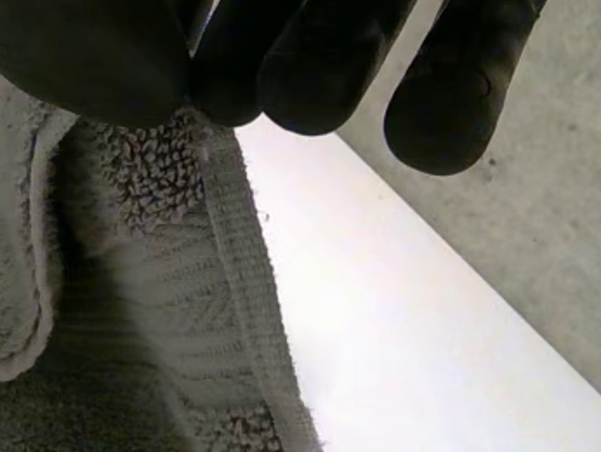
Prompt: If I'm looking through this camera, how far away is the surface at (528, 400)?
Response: 499 mm

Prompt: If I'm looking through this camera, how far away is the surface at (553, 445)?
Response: 472 mm

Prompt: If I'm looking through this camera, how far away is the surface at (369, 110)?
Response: 636 mm

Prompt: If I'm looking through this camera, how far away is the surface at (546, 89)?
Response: 573 mm

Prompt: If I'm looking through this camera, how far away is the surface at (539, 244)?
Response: 598 mm

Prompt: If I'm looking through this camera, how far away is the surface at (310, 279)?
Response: 424 mm

